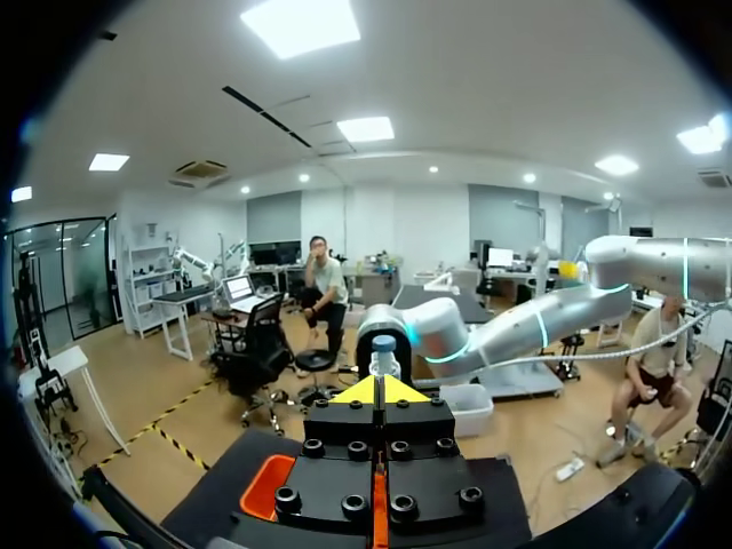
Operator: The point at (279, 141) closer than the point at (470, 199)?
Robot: Yes
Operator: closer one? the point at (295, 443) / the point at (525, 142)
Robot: The point at (295, 443)
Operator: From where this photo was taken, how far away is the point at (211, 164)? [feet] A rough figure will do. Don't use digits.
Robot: Nine feet
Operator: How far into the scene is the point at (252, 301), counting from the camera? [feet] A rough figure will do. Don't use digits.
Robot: Six feet
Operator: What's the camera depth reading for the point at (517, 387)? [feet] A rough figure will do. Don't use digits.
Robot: Six feet
